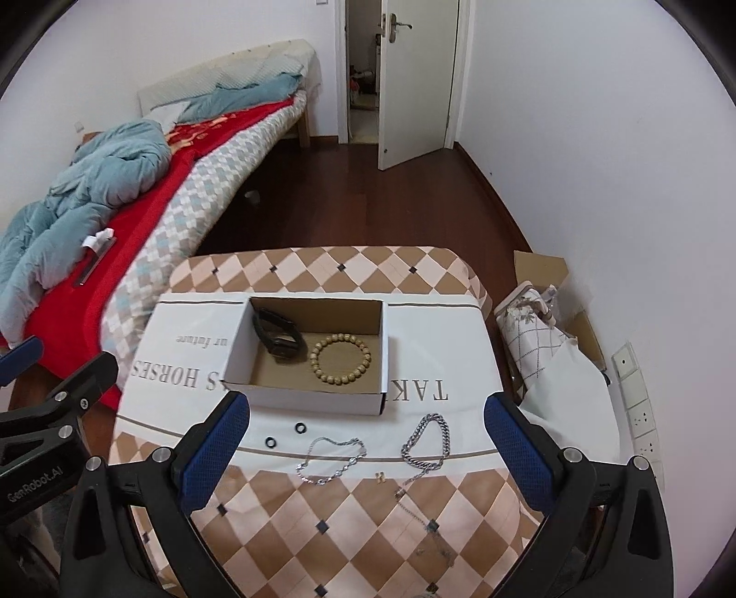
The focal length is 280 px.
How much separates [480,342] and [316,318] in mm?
237

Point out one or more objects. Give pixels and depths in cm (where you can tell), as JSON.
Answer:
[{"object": "open cardboard box", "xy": [377, 322]}, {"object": "thick silver chain", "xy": [425, 443]}, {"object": "table", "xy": [321, 528], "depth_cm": 24.2}, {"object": "black wristband", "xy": [278, 338]}, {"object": "wooden bead bracelet", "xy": [340, 359]}, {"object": "thin silver chain", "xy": [331, 460]}]

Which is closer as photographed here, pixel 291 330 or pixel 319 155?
pixel 291 330

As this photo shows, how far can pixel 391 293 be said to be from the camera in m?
0.445

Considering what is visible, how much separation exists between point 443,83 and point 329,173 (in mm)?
1111

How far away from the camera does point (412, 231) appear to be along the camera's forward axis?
1280mm

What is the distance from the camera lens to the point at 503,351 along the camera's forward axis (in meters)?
0.871

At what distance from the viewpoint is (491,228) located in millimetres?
1333

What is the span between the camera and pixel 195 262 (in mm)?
495

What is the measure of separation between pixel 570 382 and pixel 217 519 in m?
0.804

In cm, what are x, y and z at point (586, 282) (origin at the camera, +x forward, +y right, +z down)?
(73.4, 73.9, -10.2)

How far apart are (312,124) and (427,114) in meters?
0.906

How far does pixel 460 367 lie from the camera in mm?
367

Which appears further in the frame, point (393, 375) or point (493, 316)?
point (493, 316)

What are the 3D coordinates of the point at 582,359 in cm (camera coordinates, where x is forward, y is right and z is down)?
(64.6, 63.6, 13.7)

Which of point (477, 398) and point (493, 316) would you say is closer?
point (477, 398)

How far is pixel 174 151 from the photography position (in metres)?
0.951

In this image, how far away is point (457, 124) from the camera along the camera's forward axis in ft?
6.008
